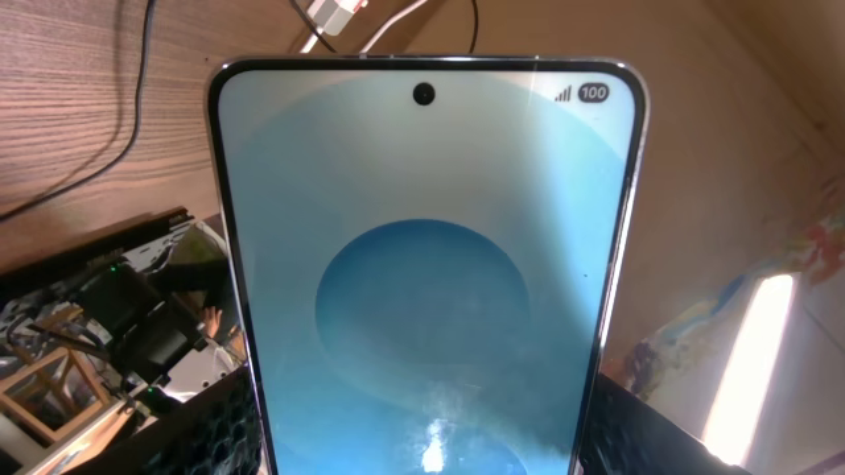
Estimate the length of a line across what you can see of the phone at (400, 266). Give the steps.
Physical size: about 7.1 cm
Opposite edges: (233, 266), (618, 266)
Apparent size = 618 - 233 = 385 px
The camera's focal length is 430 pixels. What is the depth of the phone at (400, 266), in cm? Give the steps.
Depth = focal length * physical size / apparent size = 430 * 7.1 / 385 = 7.9 cm
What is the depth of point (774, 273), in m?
2.041
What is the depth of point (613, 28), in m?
0.750
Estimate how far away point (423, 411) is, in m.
0.092
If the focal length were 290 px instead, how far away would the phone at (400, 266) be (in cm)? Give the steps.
Depth = focal length * physical size / apparent size = 290 * 7.1 / 385 = 5.3 cm
